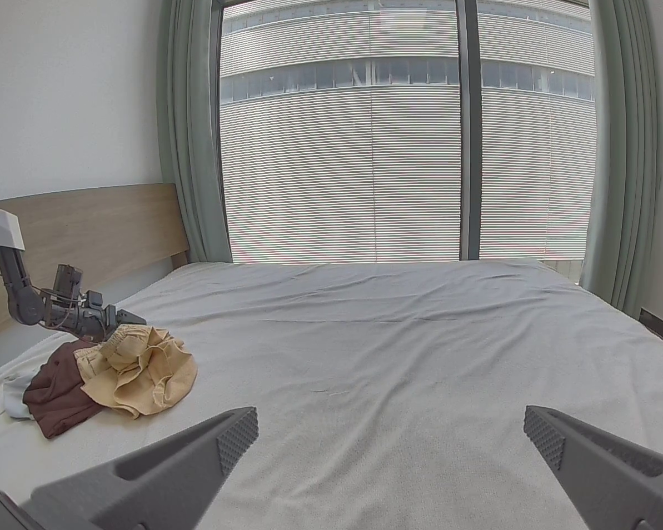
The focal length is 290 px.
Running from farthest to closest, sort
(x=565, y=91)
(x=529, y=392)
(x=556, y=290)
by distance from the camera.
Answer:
(x=565, y=91) > (x=556, y=290) > (x=529, y=392)

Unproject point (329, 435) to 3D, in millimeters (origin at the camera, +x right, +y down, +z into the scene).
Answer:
(-12, 279, 437)

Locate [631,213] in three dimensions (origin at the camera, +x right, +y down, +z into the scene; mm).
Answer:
(1566, -285, 998)

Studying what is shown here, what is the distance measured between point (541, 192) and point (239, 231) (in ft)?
5.689

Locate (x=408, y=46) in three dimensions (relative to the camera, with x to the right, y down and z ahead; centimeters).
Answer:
(37.3, -120.6, 130.7)

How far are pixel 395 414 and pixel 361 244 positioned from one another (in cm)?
122.6

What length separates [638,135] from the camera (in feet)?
2.917

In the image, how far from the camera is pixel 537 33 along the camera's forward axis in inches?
41.43

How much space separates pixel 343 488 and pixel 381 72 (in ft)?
5.641

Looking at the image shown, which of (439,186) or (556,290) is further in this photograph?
(439,186)

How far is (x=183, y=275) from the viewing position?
4.700ft

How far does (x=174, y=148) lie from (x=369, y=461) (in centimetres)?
173.9

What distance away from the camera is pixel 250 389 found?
1.884 ft

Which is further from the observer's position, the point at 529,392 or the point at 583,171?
the point at 583,171

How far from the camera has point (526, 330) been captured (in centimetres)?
64.6

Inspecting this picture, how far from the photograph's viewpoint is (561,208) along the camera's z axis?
1.235 meters

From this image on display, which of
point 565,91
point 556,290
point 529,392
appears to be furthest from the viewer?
point 565,91

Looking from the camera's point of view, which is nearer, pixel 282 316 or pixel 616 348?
pixel 616 348

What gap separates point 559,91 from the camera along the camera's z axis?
1.096 m

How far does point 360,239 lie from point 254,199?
661 mm

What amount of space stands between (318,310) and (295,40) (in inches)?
59.18

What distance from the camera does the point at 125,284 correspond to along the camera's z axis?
1244 millimetres

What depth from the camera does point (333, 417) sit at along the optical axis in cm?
47.5
